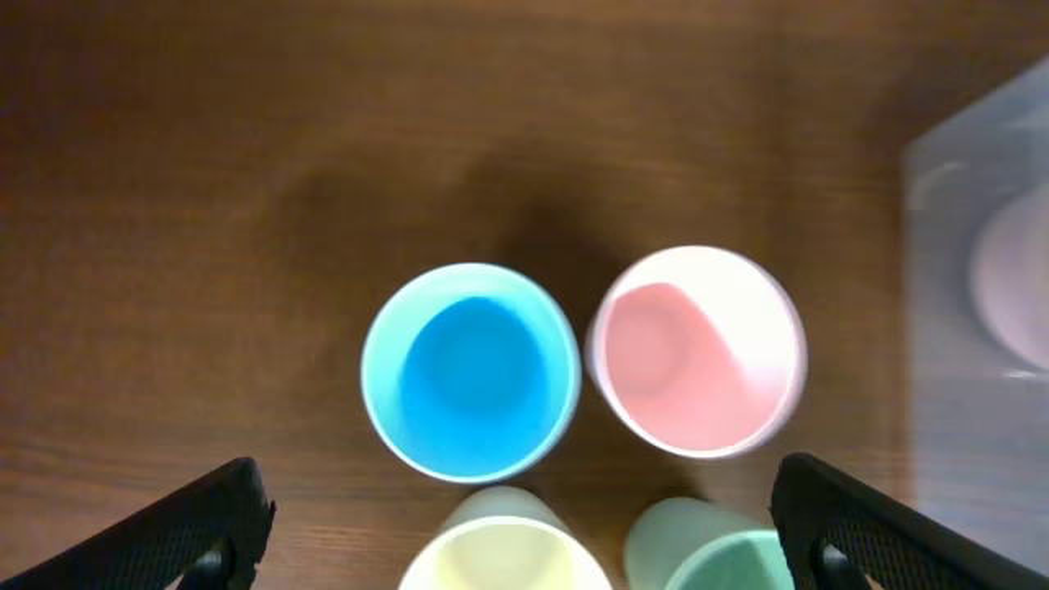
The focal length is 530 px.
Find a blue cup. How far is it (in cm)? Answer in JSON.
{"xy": [471, 351], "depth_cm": 27.7}
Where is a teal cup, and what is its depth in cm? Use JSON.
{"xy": [697, 546], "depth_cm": 18.9}
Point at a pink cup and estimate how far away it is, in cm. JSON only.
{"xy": [697, 363], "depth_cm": 27.3}
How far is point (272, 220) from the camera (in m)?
0.282
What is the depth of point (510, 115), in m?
0.293
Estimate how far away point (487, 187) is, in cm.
28.8
